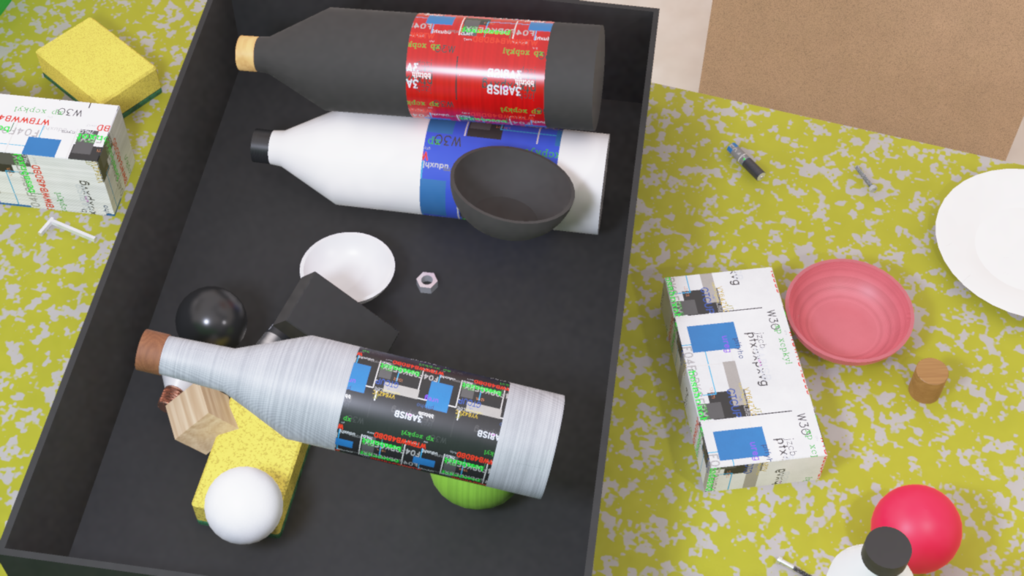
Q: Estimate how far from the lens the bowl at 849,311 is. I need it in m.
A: roughly 1.29 meters
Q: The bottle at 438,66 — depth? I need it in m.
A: roughly 1.23 meters
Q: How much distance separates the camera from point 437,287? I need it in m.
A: roughly 1.30 meters
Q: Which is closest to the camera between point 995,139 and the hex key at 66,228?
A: the hex key at 66,228
